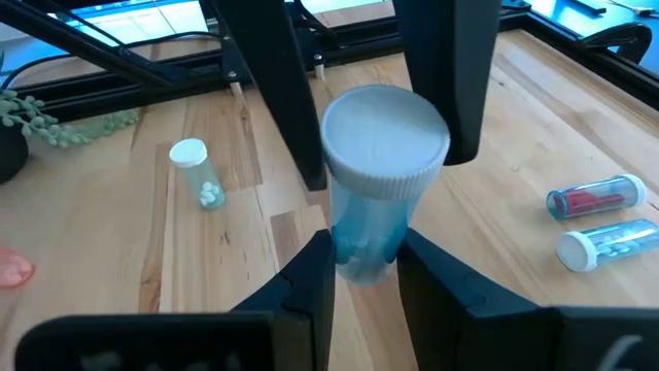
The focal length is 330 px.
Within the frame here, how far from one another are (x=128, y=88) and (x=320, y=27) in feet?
0.829

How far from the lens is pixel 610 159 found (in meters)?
0.304

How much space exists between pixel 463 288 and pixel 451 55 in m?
0.050

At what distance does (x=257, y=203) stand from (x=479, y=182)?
0.196 metres

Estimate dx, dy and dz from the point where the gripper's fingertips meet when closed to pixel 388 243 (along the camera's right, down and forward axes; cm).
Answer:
(0.3, -0.3, -2.2)

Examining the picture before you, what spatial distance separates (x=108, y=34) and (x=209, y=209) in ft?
1.385

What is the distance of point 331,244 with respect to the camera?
93mm

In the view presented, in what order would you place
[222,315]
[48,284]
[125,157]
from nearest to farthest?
[222,315], [48,284], [125,157]

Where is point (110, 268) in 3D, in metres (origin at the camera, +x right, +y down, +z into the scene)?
(-0.176, 0.064, 0.257)

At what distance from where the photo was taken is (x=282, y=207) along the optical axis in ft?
0.946

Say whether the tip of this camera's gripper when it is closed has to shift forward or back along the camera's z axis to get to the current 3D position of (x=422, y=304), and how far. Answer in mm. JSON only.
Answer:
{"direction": "back", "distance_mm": 32}

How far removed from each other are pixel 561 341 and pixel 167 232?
0.963ft

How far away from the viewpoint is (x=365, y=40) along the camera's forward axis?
45.6 cm

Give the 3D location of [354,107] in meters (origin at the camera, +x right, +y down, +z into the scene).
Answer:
(0.004, -0.017, 0.072)

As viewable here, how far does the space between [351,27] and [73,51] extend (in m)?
0.332

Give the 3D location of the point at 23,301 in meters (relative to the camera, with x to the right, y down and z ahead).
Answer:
(-0.230, 0.085, 0.242)

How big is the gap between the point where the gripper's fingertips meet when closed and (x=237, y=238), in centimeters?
18.6

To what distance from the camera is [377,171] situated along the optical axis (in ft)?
0.205

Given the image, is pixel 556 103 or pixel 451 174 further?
pixel 556 103

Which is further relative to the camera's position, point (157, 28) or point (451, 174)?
point (157, 28)

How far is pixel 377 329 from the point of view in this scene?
0.711 feet

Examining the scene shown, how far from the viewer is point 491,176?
29.9 centimetres

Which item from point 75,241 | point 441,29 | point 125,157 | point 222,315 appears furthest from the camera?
point 125,157

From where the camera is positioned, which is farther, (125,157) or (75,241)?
(125,157)

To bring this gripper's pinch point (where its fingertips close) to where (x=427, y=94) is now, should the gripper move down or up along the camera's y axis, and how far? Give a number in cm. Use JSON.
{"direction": "up", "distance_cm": 4.1}

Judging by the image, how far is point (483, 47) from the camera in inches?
3.02

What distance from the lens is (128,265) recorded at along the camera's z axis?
258mm
